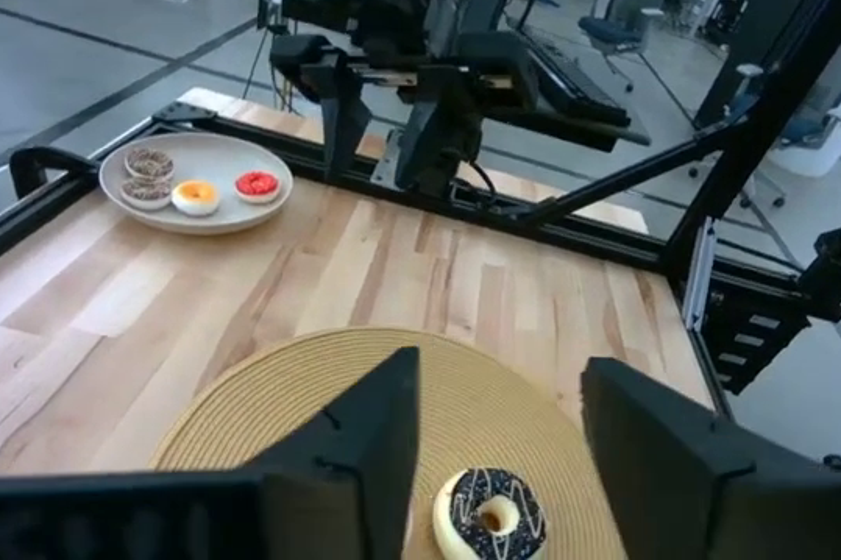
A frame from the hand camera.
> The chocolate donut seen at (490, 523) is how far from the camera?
~37.0 centimetres.
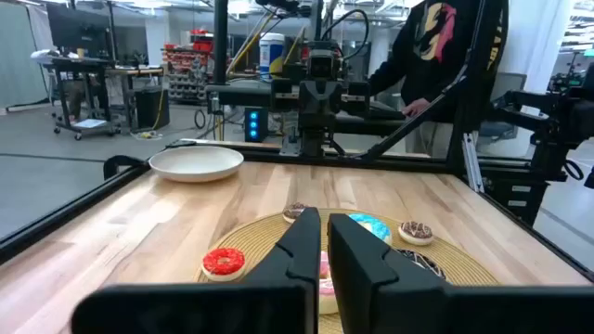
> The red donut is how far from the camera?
~34.0 centimetres.
